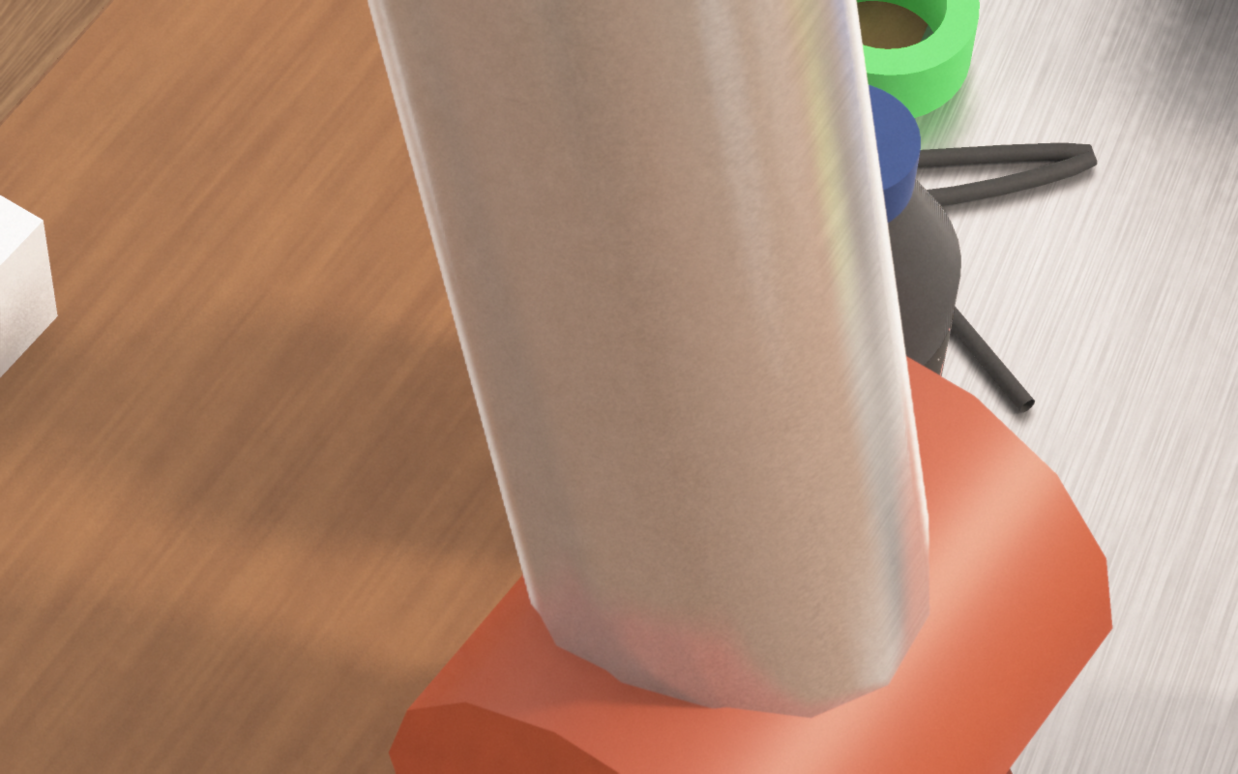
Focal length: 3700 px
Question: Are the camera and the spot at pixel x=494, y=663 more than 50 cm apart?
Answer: yes

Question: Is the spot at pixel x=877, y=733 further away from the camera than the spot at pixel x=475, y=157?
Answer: yes

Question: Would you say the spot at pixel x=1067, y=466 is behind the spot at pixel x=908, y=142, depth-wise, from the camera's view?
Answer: yes

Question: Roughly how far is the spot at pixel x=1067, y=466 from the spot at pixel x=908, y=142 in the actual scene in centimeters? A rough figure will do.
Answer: around 14 cm

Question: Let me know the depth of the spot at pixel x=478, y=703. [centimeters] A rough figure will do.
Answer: around 68 cm

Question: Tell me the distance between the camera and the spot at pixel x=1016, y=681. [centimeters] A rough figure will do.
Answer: around 71 cm

